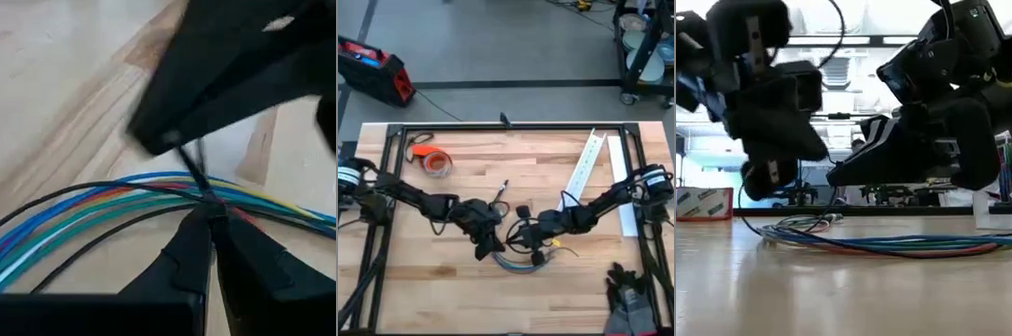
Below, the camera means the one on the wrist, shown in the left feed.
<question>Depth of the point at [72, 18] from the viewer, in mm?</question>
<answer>roughly 301mm</answer>
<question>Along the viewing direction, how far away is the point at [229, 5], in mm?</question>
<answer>roughly 97mm</answer>
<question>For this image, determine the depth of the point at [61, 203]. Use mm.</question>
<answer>roughly 167mm</answer>
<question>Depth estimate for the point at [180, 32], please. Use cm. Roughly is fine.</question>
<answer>roughly 11cm</answer>
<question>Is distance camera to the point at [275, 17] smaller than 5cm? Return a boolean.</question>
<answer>false</answer>
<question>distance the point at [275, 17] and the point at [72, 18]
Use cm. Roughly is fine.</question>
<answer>roughly 25cm</answer>
